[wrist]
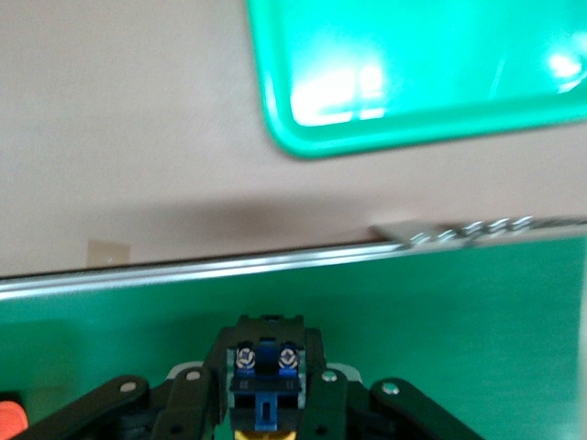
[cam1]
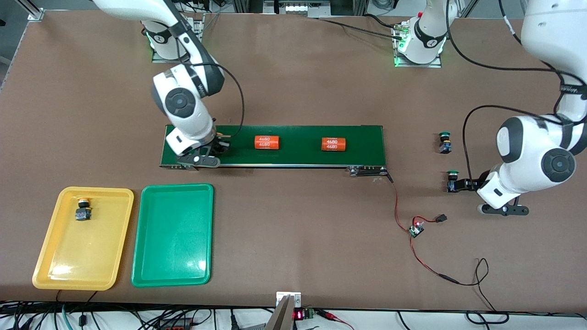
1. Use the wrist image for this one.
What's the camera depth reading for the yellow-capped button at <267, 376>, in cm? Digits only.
12.2
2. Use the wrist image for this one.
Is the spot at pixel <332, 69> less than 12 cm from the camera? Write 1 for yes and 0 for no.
0
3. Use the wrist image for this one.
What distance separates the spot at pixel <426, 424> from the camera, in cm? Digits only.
9.3
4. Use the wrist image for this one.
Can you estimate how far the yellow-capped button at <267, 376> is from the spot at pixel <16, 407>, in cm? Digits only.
16.0
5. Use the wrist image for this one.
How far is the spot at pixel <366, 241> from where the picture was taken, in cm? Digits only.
26.0
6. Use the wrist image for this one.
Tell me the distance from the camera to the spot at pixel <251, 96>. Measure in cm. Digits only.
23.7
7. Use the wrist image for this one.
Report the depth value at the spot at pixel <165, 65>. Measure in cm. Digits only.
23.0
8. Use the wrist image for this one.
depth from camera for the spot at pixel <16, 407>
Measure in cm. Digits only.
18.8
